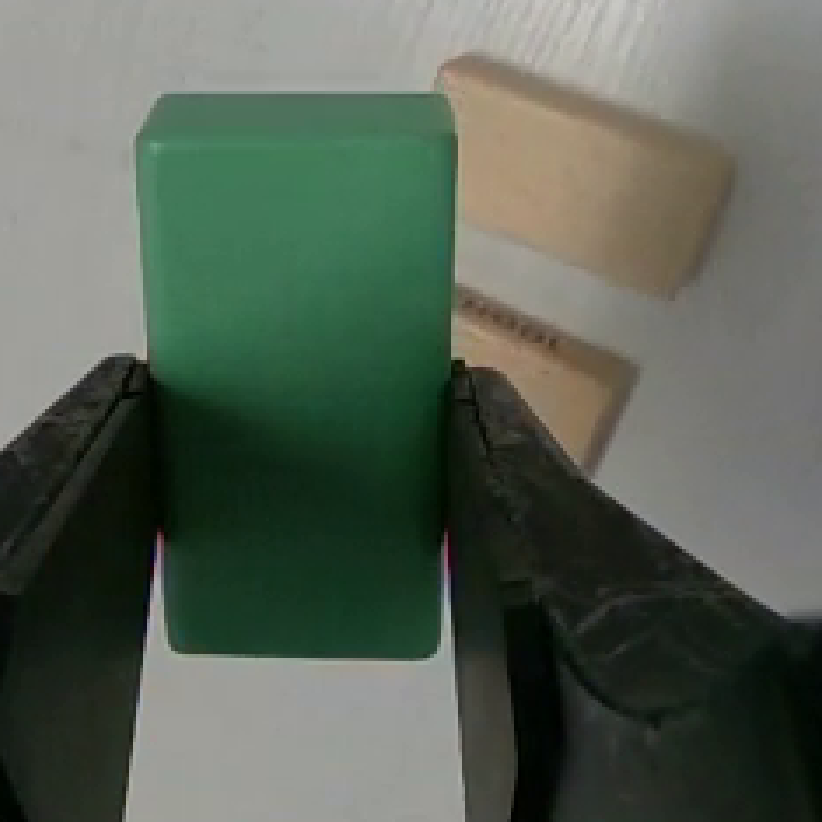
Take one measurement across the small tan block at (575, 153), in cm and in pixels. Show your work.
Real size ≈ 3.2 cm
Edges: (542, 249), (596, 97)
Size in the image = √((596 - 542)² + (249 - 97)²) = 161 px
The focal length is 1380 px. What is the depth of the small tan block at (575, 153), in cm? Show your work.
Distance = focal length · real size / size in the image = 1380 · 3.2 / 161 = 27.4 cm
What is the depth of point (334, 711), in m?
0.341
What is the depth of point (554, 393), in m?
0.282
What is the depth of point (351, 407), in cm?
14.0
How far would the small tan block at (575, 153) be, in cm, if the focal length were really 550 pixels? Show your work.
Distance = focal length · real size / size in the image = 550 · 3.2 / 161 = 10.9 cm
